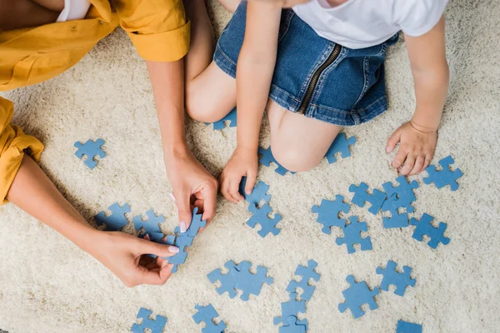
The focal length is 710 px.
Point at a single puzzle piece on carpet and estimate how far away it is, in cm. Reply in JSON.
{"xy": [304, 280], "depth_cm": 113.5}
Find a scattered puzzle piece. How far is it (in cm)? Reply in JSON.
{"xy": [357, 297], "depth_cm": 112.2}
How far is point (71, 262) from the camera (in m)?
1.179
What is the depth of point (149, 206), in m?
1.185
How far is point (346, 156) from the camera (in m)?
1.172
